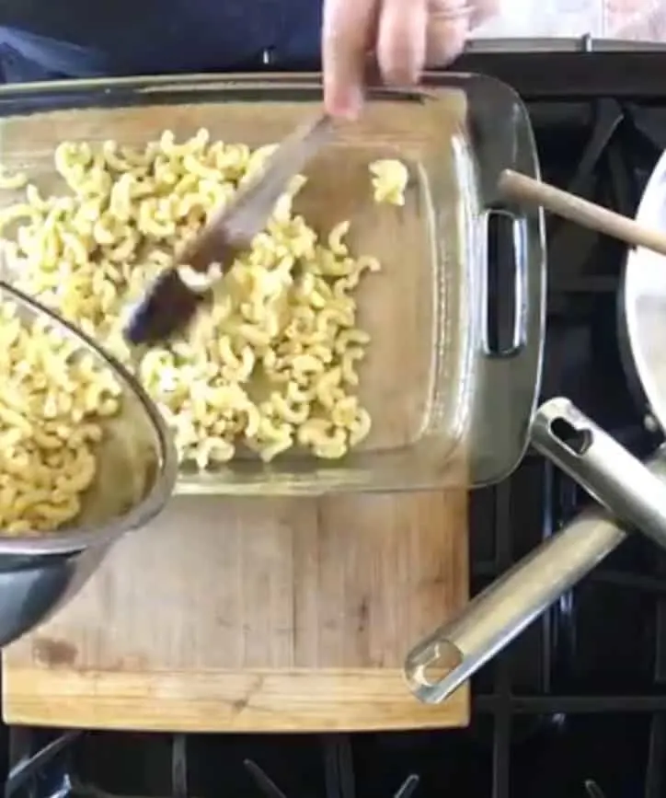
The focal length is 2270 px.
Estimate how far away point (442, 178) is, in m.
1.36
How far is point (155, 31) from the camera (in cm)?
136.0
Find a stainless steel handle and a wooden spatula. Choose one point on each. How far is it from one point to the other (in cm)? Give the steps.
Stainless steel handle: at (508, 607), depth ≈ 119.0 cm
Wooden spatula: at (223, 237), depth ≈ 132.1 cm
Offset across the image ≈ 25.6 cm
Depth offset = 132.1 - 119.0 = 13.1 cm
Distance = √(offset across the image² + depth offset²) = √(25.6² + 13.1²) = 28.8 cm
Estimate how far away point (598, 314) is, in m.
1.36
